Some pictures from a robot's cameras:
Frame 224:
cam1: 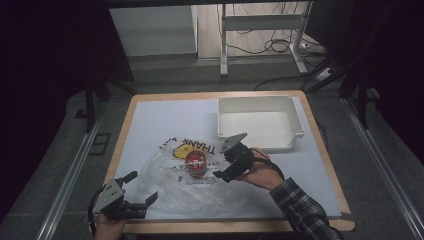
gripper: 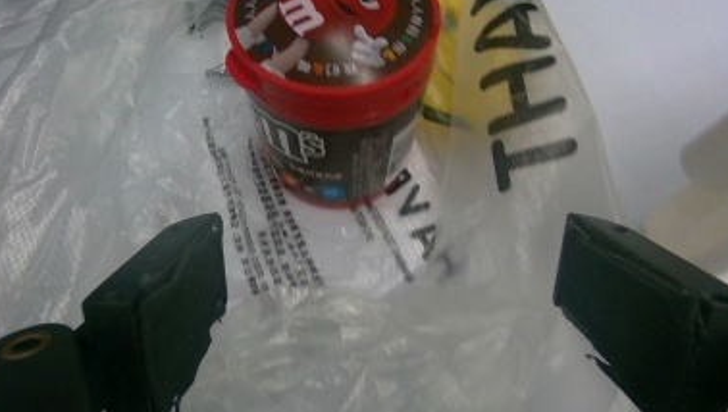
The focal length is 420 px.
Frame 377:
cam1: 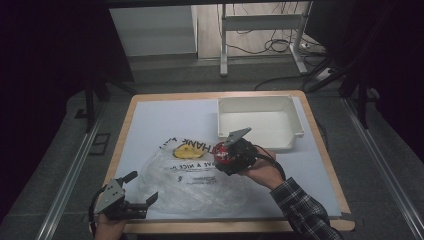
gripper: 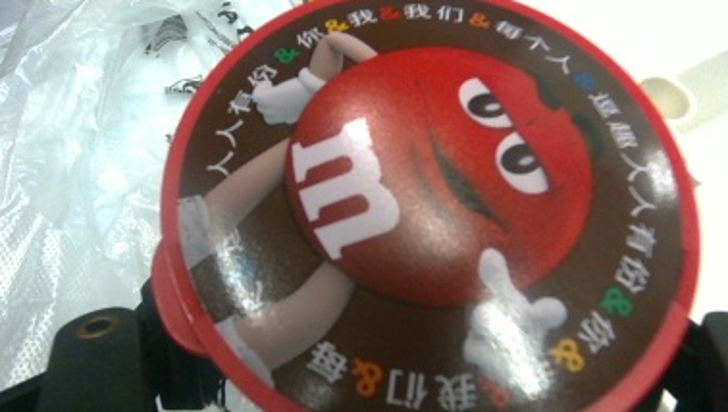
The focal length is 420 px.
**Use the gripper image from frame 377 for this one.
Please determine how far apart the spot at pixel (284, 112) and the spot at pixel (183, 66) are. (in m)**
around 0.175 m

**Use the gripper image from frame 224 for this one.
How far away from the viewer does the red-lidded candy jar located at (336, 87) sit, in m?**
around 0.112 m

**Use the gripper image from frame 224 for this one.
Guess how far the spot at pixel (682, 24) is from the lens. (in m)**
around 0.235 m

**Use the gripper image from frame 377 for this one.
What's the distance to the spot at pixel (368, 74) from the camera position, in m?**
around 0.079 m

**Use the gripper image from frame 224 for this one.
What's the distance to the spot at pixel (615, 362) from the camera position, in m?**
around 0.075 m

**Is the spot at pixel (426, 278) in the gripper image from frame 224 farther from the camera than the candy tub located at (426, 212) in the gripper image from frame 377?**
yes

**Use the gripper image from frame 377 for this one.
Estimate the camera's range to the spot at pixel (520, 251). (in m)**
around 0.066 m

